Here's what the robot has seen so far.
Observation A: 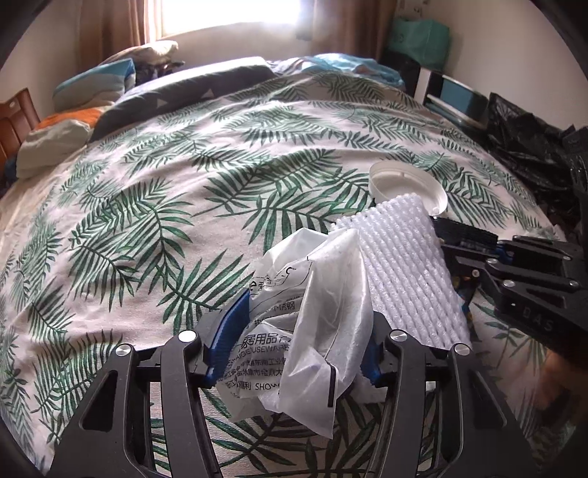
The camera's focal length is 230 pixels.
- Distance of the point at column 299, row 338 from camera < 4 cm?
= no
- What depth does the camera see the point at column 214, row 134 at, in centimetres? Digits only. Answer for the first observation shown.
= 33.1
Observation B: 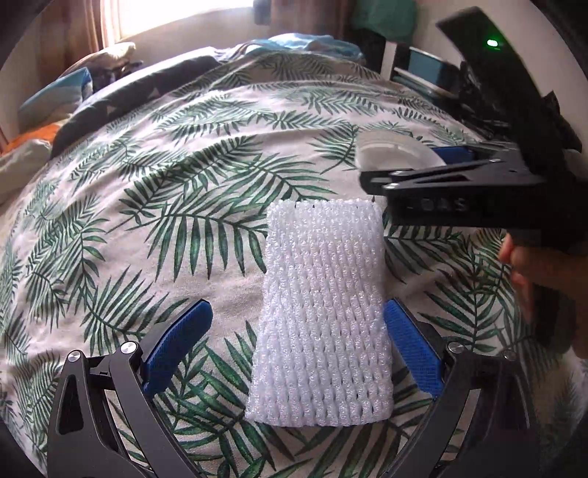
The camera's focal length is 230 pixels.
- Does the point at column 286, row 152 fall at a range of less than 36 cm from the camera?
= yes
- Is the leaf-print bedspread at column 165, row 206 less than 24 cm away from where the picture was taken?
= yes
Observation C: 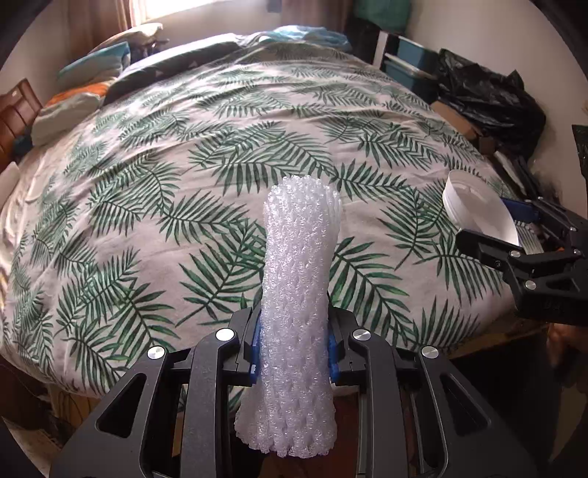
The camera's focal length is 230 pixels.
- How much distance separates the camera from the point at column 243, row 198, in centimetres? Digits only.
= 25.1
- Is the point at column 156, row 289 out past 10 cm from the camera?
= yes
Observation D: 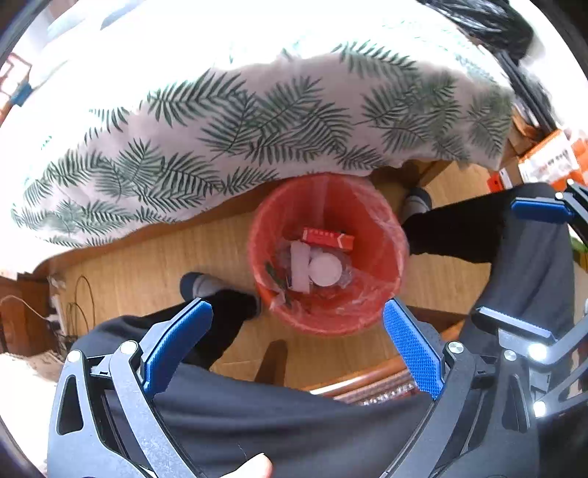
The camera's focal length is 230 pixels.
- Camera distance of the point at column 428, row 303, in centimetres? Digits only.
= 65.8
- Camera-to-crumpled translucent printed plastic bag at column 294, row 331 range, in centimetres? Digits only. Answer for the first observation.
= 7.6
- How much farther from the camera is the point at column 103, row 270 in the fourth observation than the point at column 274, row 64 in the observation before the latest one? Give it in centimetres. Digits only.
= 13.6
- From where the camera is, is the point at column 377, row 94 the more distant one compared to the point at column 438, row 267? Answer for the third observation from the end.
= yes
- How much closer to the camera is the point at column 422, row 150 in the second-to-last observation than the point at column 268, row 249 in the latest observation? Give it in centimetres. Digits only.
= 16.2
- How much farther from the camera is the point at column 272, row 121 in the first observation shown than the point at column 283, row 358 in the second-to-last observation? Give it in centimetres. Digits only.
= 28.5
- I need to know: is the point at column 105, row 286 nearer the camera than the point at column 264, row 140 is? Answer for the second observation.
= yes
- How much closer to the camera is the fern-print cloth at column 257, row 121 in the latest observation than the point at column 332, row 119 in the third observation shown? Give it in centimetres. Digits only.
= 10.1
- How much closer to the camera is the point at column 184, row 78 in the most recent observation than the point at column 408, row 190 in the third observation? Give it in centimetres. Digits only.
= 8.6
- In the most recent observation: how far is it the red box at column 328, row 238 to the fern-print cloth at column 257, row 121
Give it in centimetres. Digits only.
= 40.1
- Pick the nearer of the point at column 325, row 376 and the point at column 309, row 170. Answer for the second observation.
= point at column 325, row 376
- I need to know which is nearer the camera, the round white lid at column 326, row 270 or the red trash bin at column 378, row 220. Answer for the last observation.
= red trash bin
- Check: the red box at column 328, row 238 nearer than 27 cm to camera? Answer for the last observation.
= no
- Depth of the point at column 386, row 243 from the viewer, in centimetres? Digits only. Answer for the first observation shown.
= 13.5
